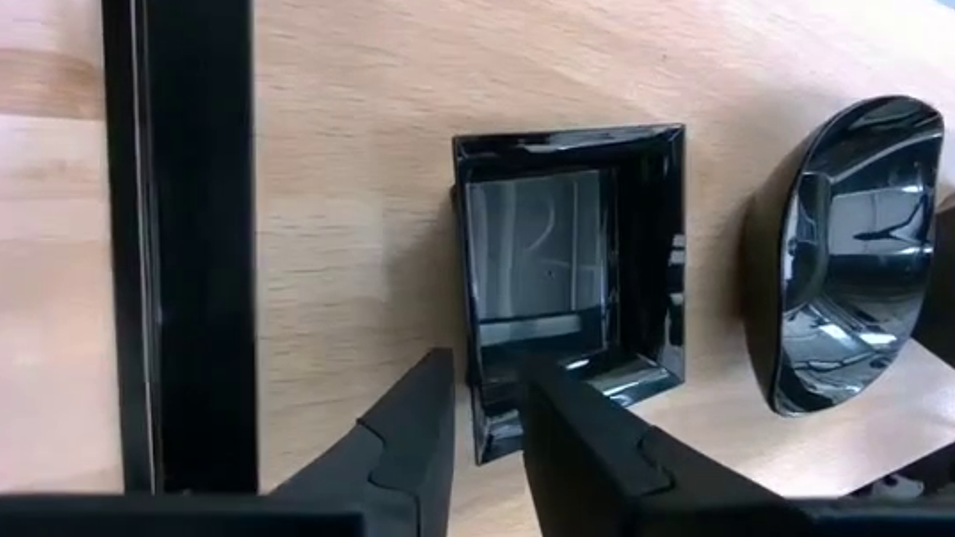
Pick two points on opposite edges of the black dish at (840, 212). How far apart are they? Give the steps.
Physical span ≈ 9.0 cm
Edge pixels: (820, 408), (851, 107)
Apparent span = sqrt((851 - 820)^2 + (408 - 107)^2) = 303 px
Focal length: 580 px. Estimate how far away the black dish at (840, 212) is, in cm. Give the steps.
Distance = focal length * physical span / apparent span = 580 * 9.0 / 303 = 17.2 cm
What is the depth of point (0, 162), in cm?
19.9
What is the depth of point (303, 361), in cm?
11.4
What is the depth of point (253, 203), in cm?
10.6
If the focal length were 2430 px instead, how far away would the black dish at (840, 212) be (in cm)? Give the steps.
Distance = focal length * physical span / apparent span = 2430 * 9.0 / 303 = 72.2 cm
